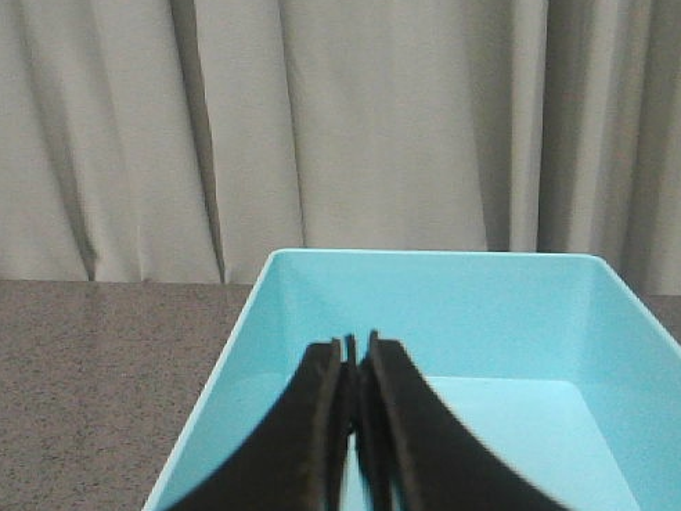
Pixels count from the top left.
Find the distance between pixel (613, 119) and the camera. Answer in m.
approx. 0.632 m
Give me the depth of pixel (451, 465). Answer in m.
approx. 0.078 m
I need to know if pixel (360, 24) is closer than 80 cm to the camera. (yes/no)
yes
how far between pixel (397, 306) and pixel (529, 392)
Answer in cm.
approx. 11.3 cm
